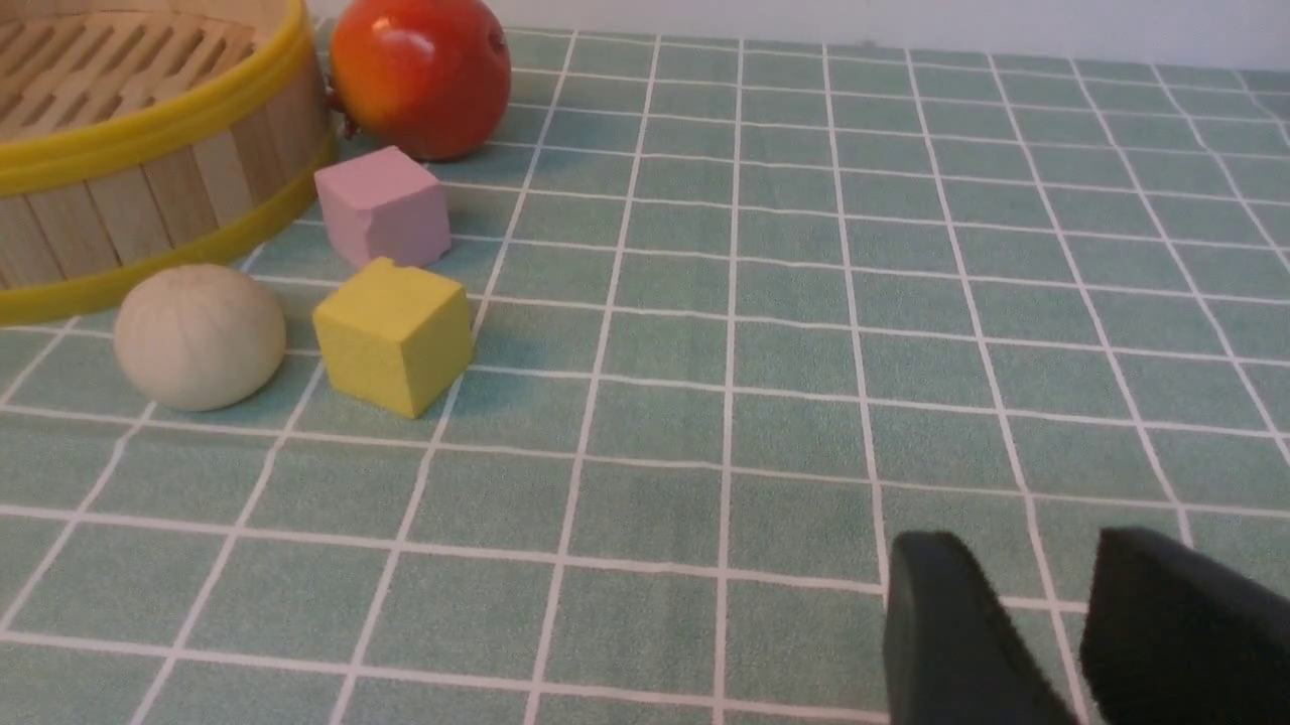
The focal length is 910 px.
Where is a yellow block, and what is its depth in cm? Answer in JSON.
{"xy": [394, 335], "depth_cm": 28.6}
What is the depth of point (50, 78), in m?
0.407
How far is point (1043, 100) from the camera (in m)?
0.499
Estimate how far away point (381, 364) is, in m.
0.294
